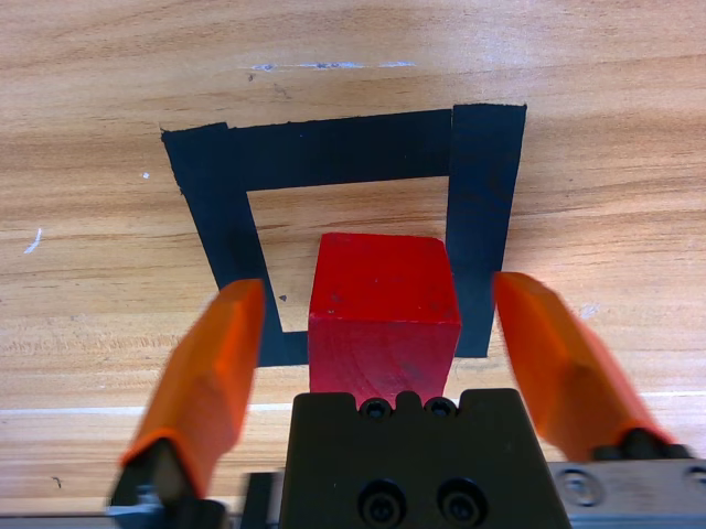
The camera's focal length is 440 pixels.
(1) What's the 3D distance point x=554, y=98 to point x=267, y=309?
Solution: 11.7 centimeters
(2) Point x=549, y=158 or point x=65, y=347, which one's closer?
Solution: Point x=549, y=158
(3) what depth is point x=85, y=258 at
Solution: 15.3 centimeters
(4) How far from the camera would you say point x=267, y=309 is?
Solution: 16.5 centimeters
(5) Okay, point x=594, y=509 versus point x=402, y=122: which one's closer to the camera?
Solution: Point x=594, y=509
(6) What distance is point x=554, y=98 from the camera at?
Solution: 11.5 centimeters
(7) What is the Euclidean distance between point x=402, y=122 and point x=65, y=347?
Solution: 16.6 centimeters
